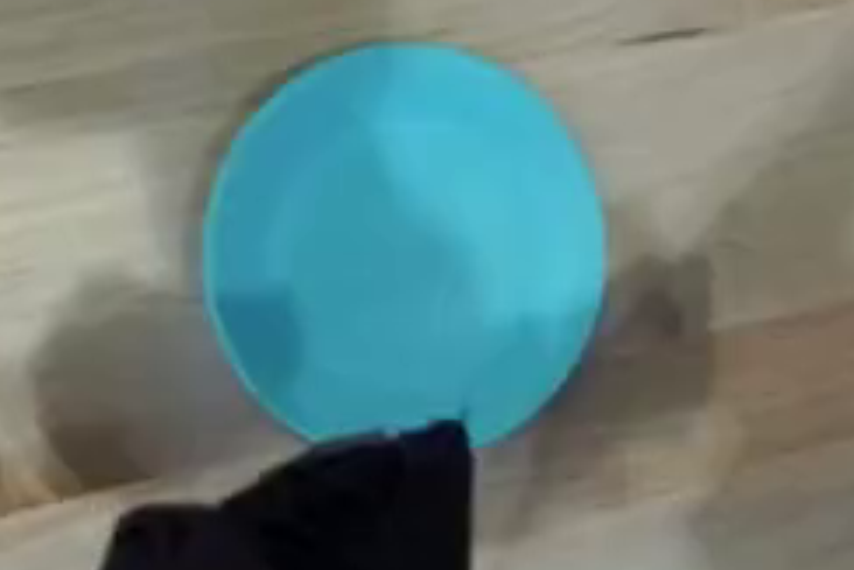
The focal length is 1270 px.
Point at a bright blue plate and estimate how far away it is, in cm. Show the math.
Pixel: (407, 246)
Endpoints: (201, 244), (607, 244)
Apparent size = 607 − 201 = 406 px
Real size ≈ 11.5 cm
Depth = focal length × real size / apparent size = 1270 × 11.5 / 406 = 36.0 cm
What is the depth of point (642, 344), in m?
0.385
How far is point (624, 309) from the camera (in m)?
0.382
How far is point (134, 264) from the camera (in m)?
0.333
